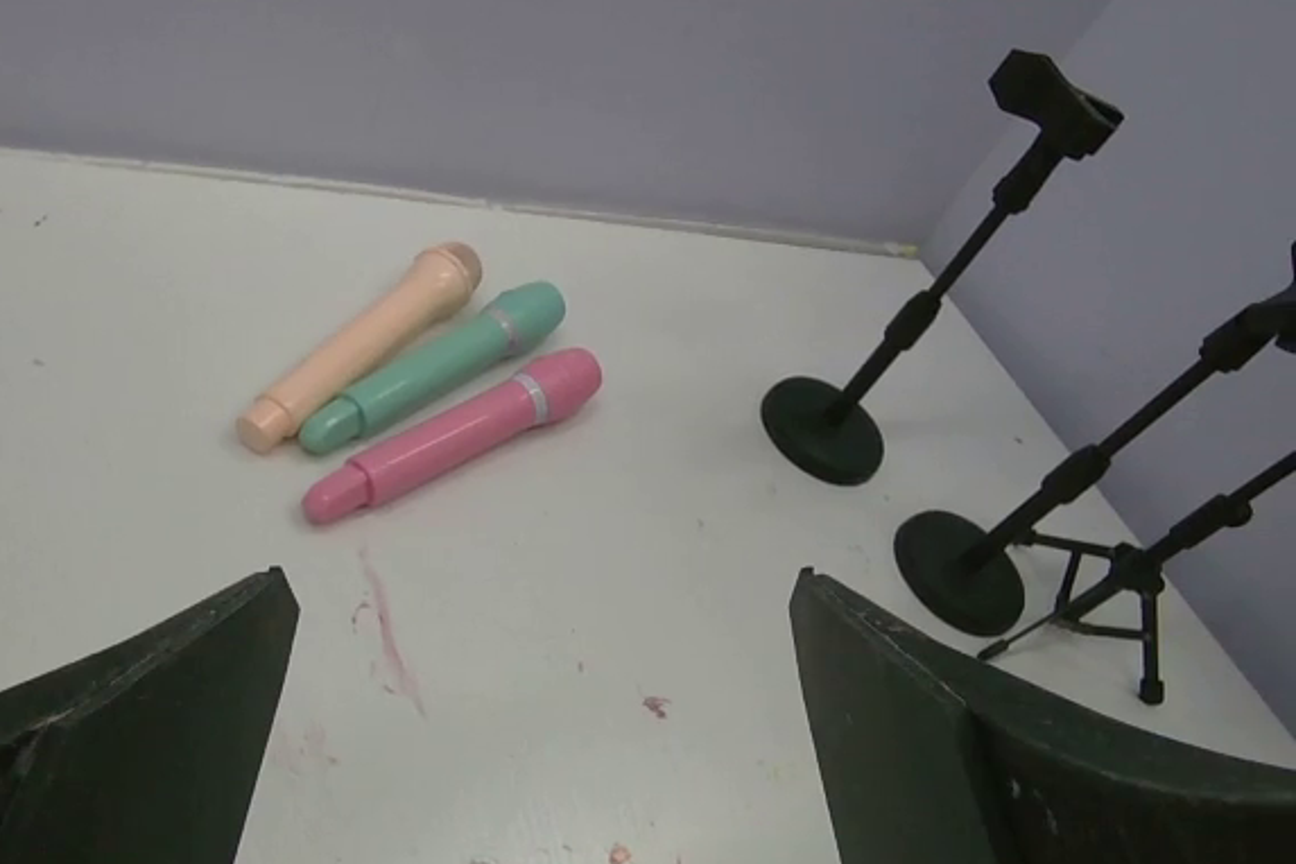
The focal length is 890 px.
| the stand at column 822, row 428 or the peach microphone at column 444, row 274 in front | the peach microphone |
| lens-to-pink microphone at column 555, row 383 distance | 60.2cm |
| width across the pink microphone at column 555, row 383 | 3.4cm |
